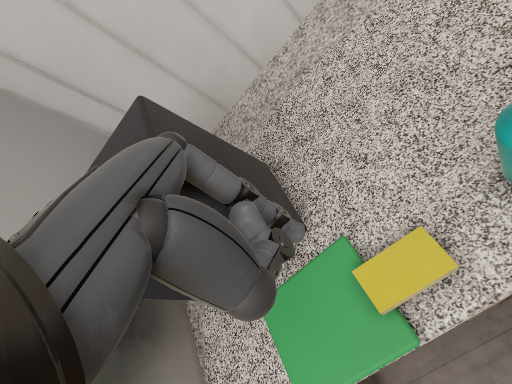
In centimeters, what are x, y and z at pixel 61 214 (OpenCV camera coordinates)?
(-4.4, 0.5, 6.7)

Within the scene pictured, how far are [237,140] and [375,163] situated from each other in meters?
0.45

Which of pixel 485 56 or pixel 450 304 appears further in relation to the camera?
pixel 485 56

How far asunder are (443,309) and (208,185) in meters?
0.50

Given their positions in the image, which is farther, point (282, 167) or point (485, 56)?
point (282, 167)

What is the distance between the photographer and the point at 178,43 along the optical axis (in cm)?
110.8

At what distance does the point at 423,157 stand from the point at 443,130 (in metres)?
0.06

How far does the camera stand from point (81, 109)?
114.0 centimetres

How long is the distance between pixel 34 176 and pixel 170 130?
0.55 meters

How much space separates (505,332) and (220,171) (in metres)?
1.43

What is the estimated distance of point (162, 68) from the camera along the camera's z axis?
1.14 m

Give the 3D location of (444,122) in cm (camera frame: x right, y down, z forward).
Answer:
(34.5, -12.7, 54.4)

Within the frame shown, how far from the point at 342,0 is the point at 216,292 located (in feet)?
3.05

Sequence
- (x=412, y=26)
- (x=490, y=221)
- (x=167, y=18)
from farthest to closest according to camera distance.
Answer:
(x=167, y=18) → (x=412, y=26) → (x=490, y=221)

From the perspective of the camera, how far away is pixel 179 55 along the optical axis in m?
1.14

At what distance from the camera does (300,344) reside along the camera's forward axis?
23.12 inches

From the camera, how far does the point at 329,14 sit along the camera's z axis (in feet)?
2.68

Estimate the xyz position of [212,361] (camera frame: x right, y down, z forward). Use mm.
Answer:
(-109, 425, 745)

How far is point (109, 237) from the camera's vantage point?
6.6 centimetres

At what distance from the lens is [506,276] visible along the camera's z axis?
0.43 metres

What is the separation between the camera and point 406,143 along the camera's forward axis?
1.900ft

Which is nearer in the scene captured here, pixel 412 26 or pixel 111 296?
pixel 111 296

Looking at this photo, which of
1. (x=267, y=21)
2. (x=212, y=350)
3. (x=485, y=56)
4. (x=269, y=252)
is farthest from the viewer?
(x=267, y=21)
